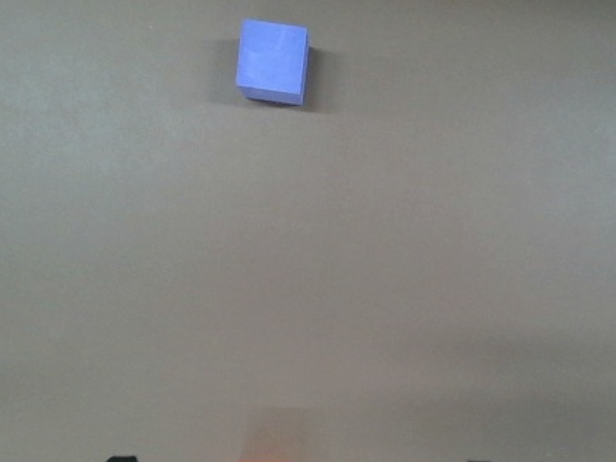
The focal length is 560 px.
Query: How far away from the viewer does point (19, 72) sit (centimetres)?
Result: Its depth is about 58.5 centimetres.
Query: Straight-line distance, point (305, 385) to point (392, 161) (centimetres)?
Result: About 25.8 centimetres apart.
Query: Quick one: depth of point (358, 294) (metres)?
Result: Roughly 0.591 metres from the viewpoint.
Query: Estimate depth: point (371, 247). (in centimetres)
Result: About 58.8 centimetres from the camera.
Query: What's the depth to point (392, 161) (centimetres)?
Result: I'd say 58.3 centimetres.
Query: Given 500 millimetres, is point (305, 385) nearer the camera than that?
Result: No
